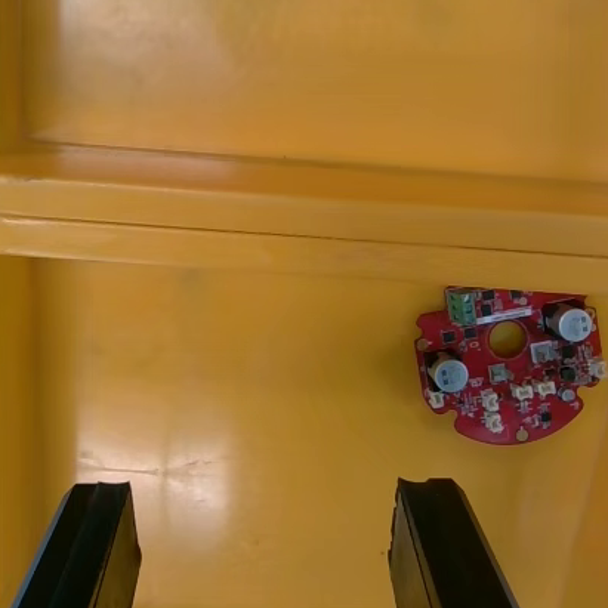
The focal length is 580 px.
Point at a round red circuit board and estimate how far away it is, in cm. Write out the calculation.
Position in the image: (508, 361)
Edges: (418, 363), (606, 371)
Size in the image = √((606 - 418)² + (371 - 363)²) = 188 px
True size ≈ 9.3 cm
Distance = focal length × true size / size in the image = 580 × 9.3 / 188 = 28.7 cm
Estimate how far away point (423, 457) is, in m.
0.31
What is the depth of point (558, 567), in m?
0.33
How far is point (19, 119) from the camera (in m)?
0.27
